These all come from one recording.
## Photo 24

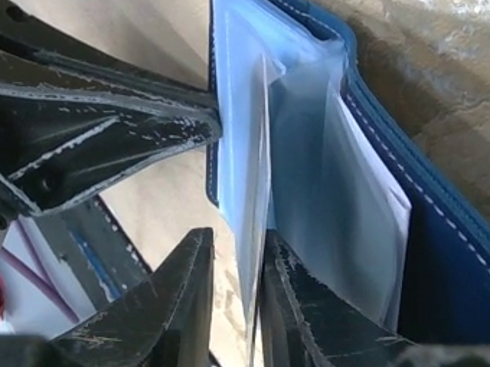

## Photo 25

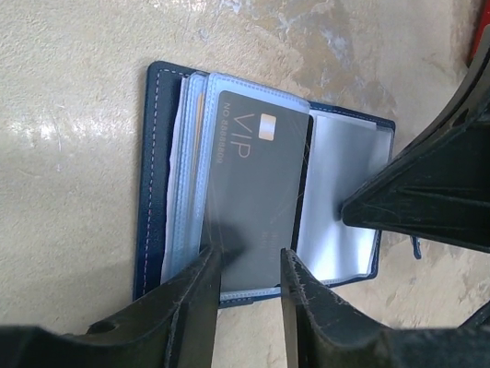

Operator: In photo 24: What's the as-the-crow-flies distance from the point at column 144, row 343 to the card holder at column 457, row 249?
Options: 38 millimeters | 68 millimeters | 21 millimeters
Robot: 68 millimeters
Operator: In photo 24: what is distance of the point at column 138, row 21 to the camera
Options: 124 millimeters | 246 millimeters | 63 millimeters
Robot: 246 millimeters
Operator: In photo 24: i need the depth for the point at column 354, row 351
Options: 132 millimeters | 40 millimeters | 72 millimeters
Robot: 72 millimeters
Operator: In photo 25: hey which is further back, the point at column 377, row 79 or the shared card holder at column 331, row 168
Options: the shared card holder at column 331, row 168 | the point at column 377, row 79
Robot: the point at column 377, row 79
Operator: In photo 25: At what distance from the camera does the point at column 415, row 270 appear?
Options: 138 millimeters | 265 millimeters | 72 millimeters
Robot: 265 millimeters
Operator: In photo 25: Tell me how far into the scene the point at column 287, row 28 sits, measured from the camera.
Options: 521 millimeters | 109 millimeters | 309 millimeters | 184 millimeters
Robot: 184 millimeters
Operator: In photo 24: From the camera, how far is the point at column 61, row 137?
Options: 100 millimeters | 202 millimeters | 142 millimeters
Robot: 202 millimeters
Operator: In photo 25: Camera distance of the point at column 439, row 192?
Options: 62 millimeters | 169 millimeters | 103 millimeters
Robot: 169 millimeters
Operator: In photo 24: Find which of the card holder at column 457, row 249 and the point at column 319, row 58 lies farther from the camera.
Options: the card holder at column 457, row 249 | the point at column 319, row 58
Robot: the point at column 319, row 58
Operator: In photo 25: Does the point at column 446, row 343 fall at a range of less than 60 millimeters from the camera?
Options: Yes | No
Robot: Yes
